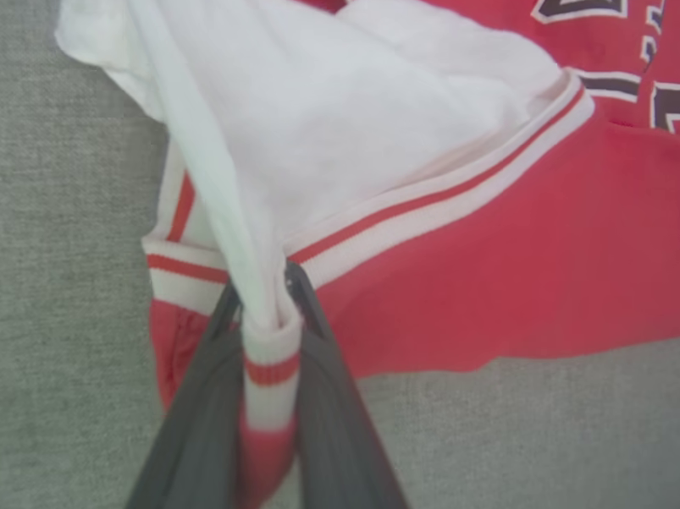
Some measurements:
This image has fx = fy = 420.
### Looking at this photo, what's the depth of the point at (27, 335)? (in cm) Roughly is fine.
10 centimeters

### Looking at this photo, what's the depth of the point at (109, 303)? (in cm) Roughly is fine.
11 centimeters

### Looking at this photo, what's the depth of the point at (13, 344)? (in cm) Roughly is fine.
10 centimeters

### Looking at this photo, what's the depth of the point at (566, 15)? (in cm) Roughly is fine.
16 centimeters

